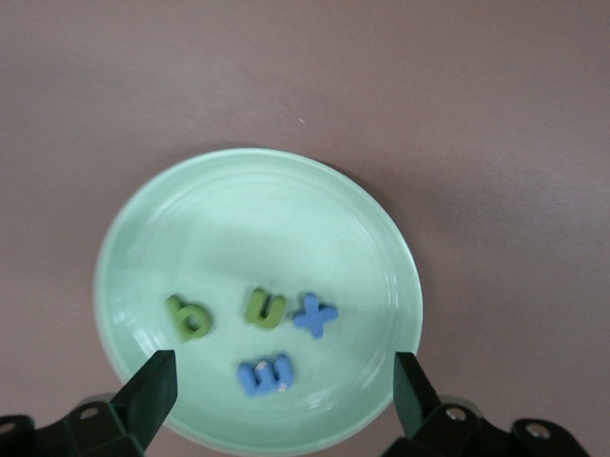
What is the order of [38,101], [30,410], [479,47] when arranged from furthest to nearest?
[30,410], [38,101], [479,47]

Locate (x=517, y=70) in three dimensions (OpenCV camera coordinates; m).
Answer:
(0.119, -0.092, 0.209)

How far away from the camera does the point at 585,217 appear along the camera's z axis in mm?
224

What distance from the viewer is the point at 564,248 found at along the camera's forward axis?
0.750ft

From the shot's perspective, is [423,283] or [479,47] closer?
[479,47]

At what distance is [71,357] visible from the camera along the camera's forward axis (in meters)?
0.270

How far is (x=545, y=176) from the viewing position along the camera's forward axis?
22.0cm

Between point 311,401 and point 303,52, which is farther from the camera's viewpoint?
point 311,401

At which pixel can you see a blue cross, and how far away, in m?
[315, 316], 0.240 m

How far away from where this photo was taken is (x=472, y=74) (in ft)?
0.693

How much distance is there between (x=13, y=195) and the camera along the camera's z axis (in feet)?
0.808

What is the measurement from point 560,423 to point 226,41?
334 millimetres

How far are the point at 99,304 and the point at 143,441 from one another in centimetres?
13.1

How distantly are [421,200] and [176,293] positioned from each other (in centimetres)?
17.1

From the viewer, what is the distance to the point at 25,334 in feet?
0.883

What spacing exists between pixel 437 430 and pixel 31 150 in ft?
0.912

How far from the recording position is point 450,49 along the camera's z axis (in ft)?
0.687

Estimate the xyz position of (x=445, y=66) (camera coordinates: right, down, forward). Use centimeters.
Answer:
(7.9, -9.6, 21.1)
